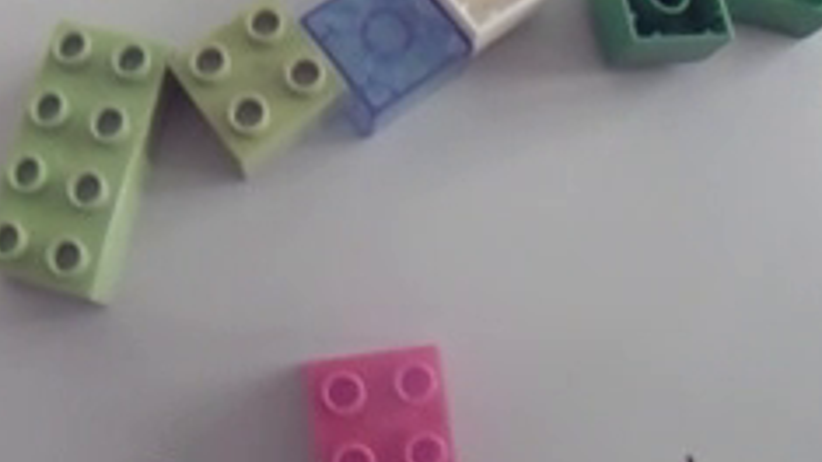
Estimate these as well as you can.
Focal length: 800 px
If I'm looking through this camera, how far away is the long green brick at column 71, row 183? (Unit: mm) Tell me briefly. Roughly 167 millimeters.
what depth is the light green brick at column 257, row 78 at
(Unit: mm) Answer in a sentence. The depth is 178 millimeters.
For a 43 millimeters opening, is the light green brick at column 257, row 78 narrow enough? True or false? true
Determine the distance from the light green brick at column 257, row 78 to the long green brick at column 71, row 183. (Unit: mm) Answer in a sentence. I'd say 49 millimeters.
